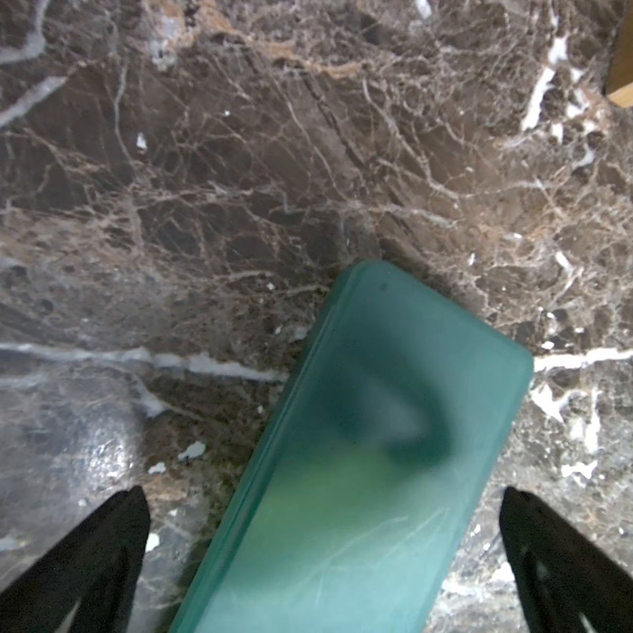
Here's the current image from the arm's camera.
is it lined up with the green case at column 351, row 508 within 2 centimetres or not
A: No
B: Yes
B: Yes
